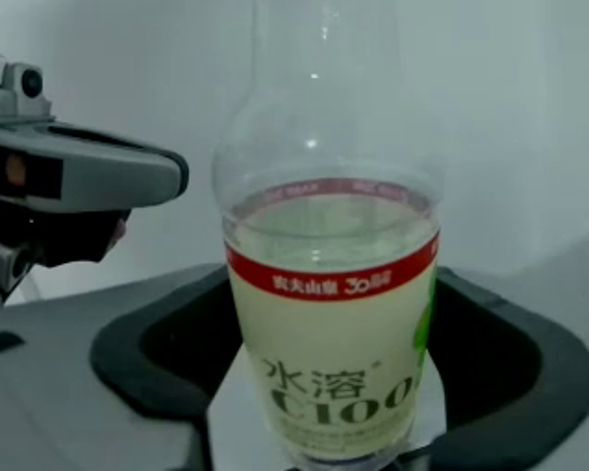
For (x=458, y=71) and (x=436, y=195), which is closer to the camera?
(x=458, y=71)

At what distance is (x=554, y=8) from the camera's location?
0.219 metres

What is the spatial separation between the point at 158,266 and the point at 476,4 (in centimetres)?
61.1

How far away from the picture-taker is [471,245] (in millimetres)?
439

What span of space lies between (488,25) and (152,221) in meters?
0.567

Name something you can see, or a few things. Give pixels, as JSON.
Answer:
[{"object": "clear plastic bottle", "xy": [326, 266]}]

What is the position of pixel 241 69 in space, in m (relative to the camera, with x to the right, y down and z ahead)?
(-0.070, -0.193, 0.296)

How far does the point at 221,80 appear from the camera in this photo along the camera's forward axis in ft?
0.991

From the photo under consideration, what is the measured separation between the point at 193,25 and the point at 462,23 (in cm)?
36.9

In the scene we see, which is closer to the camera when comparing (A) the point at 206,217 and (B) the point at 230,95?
(B) the point at 230,95

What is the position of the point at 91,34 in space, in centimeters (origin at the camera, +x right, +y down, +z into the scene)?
(-27.6, -22.7, 26.4)

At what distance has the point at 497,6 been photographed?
0.248 m

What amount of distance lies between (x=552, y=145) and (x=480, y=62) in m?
0.204

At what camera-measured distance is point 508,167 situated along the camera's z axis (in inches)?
14.75

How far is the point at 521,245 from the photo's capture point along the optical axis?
0.450 m

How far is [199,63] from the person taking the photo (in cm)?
29.1

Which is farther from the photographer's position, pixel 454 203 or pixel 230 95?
pixel 454 203

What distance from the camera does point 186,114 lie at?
1.049 ft
